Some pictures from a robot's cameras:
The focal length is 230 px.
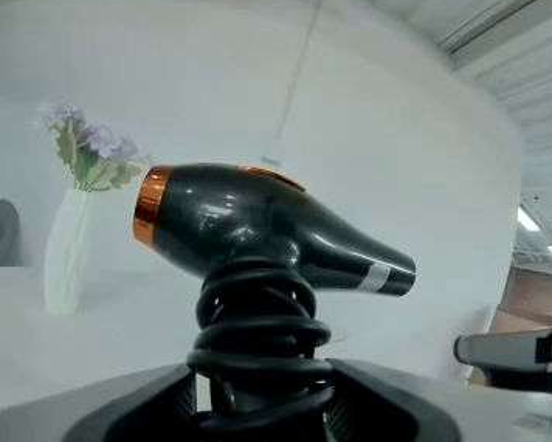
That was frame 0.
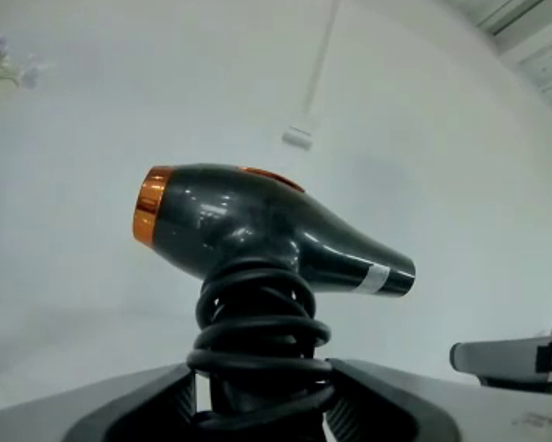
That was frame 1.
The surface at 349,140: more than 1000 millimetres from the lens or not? no
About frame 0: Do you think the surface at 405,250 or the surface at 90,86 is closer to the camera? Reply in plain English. Of the surface at 405,250 and the surface at 90,86, the lower depth value goes to the surface at 90,86.
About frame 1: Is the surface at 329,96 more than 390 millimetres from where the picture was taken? yes
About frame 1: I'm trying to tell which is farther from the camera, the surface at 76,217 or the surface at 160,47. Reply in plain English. Between the surface at 160,47 and the surface at 76,217, the one that lies farther from the camera is the surface at 160,47.
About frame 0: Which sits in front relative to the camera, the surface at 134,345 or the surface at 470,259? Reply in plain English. Looking at the surface at 134,345 and the surface at 470,259, what sits nearer the lens is the surface at 134,345.
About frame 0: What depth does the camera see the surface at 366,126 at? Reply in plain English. The z-distance from the camera to the surface at 366,126 is 1128 millimetres.
